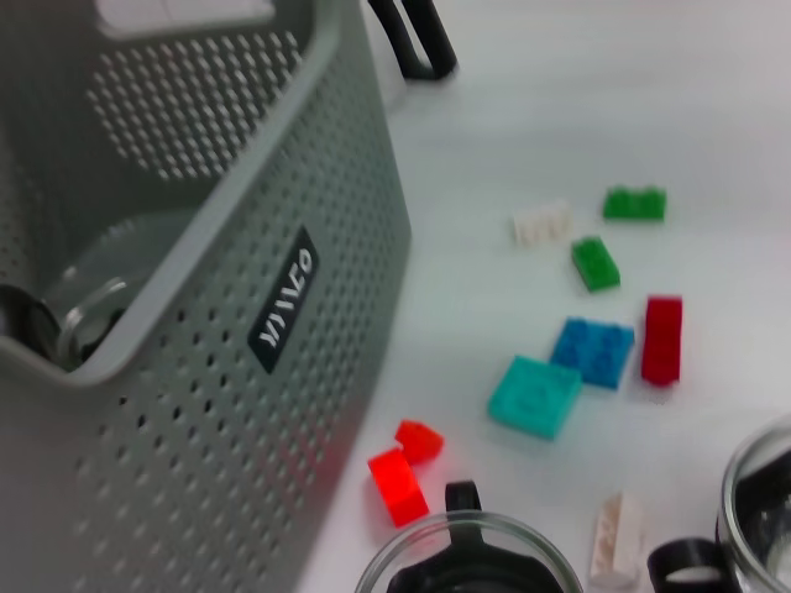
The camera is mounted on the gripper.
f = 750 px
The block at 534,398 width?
33 mm
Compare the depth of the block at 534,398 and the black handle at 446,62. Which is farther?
the black handle
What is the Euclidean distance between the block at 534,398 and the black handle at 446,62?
288 mm
